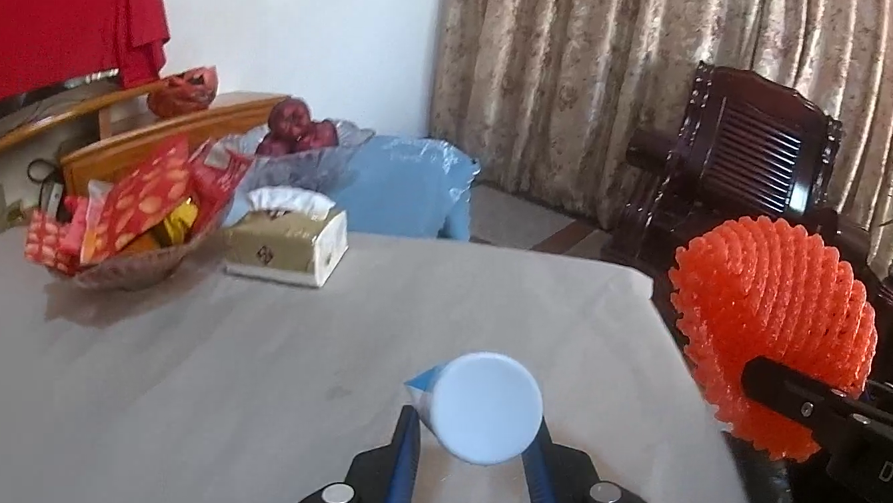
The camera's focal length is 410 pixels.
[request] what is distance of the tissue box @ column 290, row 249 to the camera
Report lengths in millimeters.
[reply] 368 mm
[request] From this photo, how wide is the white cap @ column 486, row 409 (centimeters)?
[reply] 2.5 cm
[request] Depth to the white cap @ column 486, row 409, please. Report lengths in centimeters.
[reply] 8.8 cm
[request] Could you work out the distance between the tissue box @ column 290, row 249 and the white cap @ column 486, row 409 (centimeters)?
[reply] 34.2 cm
